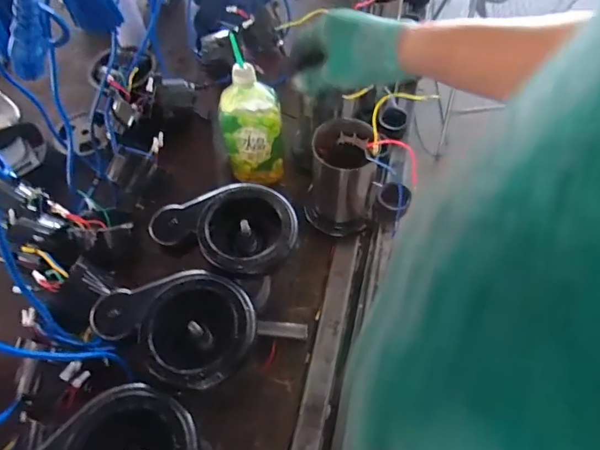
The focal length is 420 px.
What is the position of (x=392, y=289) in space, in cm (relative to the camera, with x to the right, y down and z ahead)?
(14.1, 9.7, 62.9)

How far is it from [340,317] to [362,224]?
14.6 cm

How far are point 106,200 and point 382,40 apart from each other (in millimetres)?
547

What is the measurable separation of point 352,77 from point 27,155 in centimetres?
63.2

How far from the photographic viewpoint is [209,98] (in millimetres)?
795

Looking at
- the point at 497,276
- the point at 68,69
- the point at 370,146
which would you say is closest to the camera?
the point at 370,146

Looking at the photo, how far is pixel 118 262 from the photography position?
2.192ft

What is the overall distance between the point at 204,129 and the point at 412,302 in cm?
47.7

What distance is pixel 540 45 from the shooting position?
1.187 ft

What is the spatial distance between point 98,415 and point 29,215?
0.366 meters

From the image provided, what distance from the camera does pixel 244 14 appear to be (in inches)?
32.84

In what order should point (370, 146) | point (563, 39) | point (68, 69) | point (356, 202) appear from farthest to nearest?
point (68, 69), point (356, 202), point (370, 146), point (563, 39)

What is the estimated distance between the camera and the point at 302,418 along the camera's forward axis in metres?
0.538

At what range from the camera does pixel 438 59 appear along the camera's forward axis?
39.1 cm

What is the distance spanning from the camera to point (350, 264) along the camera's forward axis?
2.125 feet

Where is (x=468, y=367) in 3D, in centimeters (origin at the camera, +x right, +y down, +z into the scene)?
(23.2, 19.7, 57.3)

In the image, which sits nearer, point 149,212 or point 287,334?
point 287,334

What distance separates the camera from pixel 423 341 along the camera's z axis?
23.52 inches

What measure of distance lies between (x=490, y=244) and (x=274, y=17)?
616 mm

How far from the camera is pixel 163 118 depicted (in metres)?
0.738

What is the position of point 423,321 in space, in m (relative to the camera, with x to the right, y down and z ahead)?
(0.181, 0.141, 0.609)

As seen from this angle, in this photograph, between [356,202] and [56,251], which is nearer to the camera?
[56,251]

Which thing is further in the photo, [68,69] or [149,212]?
[68,69]
